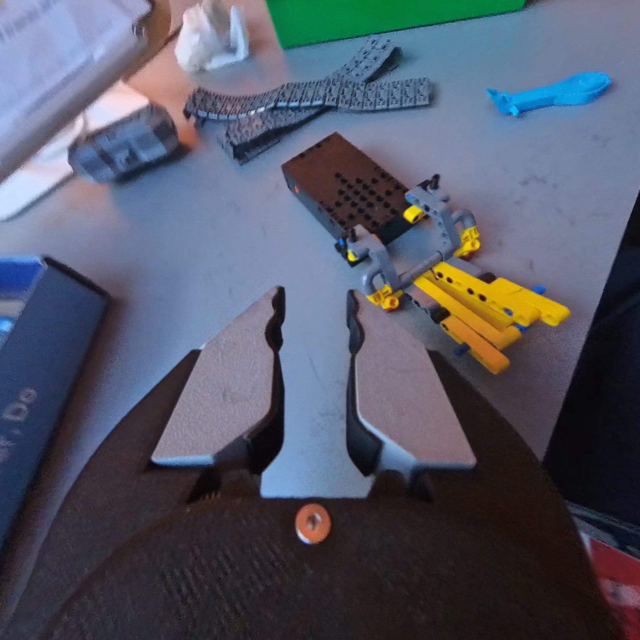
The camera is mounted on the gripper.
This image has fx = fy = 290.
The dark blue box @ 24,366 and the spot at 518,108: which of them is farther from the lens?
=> spot at 518,108
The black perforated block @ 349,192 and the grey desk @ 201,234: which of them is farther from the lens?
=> grey desk
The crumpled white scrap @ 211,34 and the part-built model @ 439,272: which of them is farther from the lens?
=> crumpled white scrap
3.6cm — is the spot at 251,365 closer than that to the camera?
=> no
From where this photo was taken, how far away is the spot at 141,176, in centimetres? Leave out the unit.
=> 30.9
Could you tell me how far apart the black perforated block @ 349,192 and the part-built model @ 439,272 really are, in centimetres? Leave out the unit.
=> 8.8
